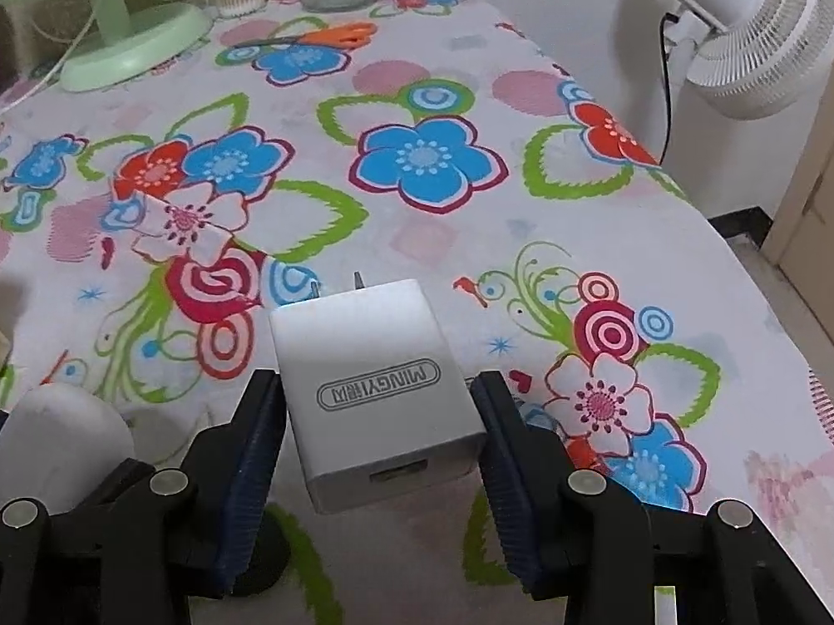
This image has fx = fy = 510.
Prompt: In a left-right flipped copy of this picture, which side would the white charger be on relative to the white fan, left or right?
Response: right

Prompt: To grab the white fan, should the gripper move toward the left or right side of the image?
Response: right

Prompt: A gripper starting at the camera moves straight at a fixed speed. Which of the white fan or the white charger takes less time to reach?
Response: the white charger

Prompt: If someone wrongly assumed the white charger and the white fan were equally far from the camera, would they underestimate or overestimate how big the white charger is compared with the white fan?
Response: overestimate

